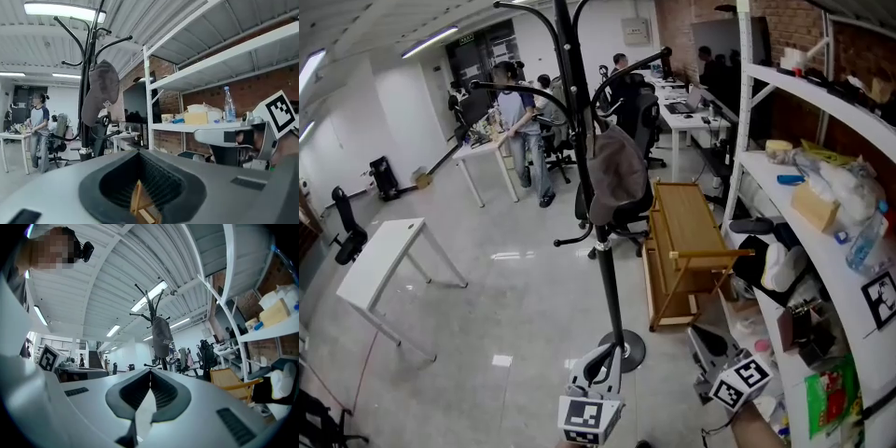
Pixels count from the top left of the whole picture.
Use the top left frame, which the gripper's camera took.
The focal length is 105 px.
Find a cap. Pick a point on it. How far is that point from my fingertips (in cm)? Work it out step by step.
Where the fingertips would meet: pixel (144, 147), depth ≈ 11.0 cm
Cap: pixel (100, 87), depth ≈ 37.7 cm
Forward = object depth - fingertip depth = 37.7 - 11.0 = 26.7 cm
Right of the fingertips ≈ -14.3 cm
Down from the fingertips ≈ -9.9 cm
Straight-line distance = √(forward² + right² + down²) = √(26.7² + (-14.3)² + (-9.9)²) = 31.9 cm
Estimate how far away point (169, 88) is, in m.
1.165
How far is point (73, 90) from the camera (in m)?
4.646
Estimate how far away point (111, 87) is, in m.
0.413
